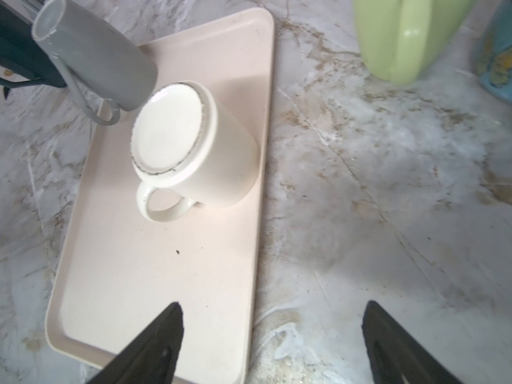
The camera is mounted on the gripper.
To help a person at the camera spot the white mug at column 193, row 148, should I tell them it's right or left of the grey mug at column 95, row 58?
right

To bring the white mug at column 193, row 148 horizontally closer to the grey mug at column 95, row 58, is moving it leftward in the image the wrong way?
no

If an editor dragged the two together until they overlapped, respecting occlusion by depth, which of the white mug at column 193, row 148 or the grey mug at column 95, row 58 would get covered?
the grey mug

